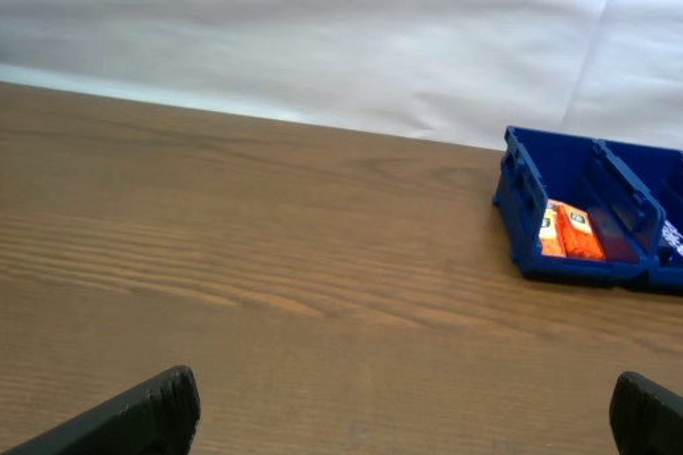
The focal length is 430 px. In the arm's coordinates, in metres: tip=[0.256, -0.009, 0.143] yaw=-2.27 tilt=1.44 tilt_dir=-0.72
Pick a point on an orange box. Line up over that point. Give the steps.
Orange box: pixel (583, 246)
Where the gripper would land: below the picture
Offset right in the picture ≈ 0.171 m
Offset up in the picture ≈ 0.266 m
Picture right, in the arm's axes = (cos(yaw), sin(yaw)) = (cos(-2.27), sin(-2.27)) = (-0.644, -0.765)
Picture up, in the arm's axes = (-sin(yaw), cos(yaw)) = (0.765, -0.644)
Move = offset right × picture right + offset up × picture up = 0.171 × (-0.644, -0.765) + 0.266 × (0.765, -0.644) = (0.093, -0.302) m
New position = tip + move = (0.256, -0.009) + (0.093, -0.302) = (0.349, -0.311) m
Length of the move = √(0.093² + (-0.302)²) = 0.316 m
Lined up before moving (within 0.02 m)? 0.316 ≥ 0.02, so no
